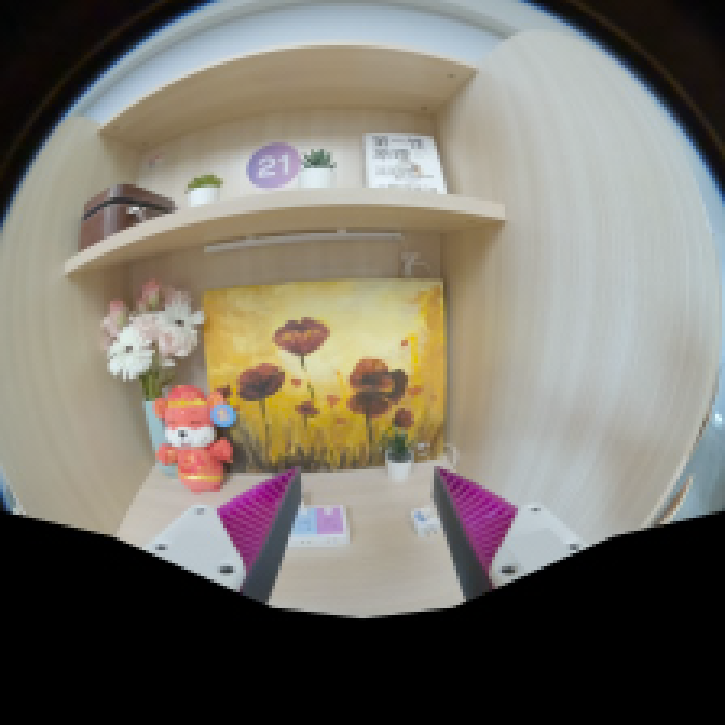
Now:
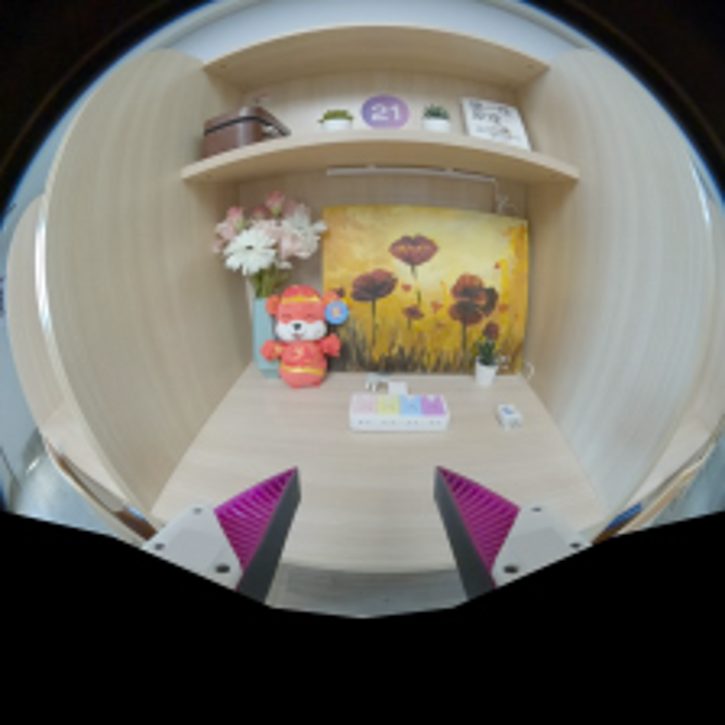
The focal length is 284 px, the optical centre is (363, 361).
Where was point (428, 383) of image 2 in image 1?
[334, 483]
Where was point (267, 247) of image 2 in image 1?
[143, 348]
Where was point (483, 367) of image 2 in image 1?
[395, 463]
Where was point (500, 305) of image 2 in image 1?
[410, 389]
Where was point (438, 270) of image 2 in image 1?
[331, 357]
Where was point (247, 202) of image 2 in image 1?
[135, 288]
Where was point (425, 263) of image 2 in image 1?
[316, 352]
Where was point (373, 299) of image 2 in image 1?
[261, 397]
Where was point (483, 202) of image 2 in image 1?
[388, 264]
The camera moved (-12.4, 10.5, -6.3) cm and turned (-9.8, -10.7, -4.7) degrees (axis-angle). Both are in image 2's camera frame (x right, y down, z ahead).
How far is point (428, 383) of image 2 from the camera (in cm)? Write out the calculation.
In image 1: (334, 483)
Lens distortion: too large to triangulate
Depth ~ 65.6 cm
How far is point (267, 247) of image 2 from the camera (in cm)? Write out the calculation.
In image 1: (143, 348)
Lens distortion: too large to triangulate
Depth ~ 53.3 cm
